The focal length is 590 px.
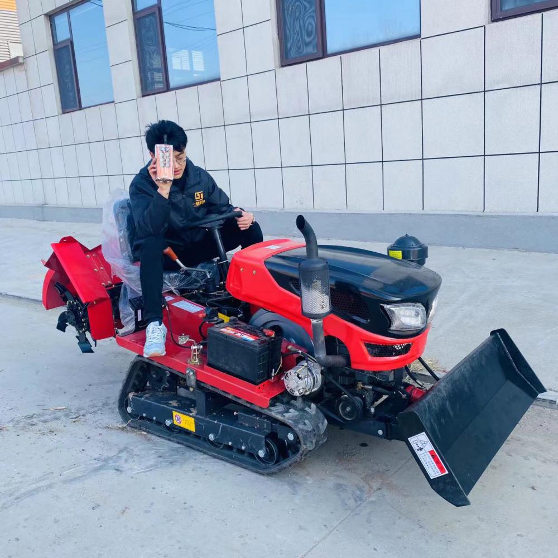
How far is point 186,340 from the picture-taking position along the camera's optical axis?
333cm

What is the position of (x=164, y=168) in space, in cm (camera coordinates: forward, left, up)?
(315, 61, 59)

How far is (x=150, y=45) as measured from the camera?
10.0m

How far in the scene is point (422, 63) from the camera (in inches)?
265

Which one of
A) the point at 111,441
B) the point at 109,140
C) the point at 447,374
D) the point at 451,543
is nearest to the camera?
the point at 451,543

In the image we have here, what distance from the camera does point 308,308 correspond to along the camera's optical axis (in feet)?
7.68

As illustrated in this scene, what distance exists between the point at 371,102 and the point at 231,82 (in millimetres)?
2423

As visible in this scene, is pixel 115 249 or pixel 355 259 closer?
pixel 355 259

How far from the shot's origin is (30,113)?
13.0 m

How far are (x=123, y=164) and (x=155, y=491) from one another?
9001 millimetres

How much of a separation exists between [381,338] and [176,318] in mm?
1401

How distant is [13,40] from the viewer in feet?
63.0

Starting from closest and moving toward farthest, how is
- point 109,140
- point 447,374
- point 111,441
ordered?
point 447,374 < point 111,441 < point 109,140

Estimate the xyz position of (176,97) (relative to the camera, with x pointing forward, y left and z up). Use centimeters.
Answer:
(959, 167, 296)

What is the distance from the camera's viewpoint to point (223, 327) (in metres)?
3.04

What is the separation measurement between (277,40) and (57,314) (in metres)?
4.71

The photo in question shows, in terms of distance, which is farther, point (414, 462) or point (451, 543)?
point (414, 462)

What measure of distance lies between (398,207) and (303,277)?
5187 millimetres

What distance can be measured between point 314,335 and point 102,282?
1837 mm

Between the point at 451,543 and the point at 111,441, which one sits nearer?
the point at 451,543

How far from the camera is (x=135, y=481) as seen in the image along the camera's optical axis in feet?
9.61

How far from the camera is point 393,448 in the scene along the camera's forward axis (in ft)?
10.5

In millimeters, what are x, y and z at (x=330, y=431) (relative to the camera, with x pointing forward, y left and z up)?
(3385, -296, -877)
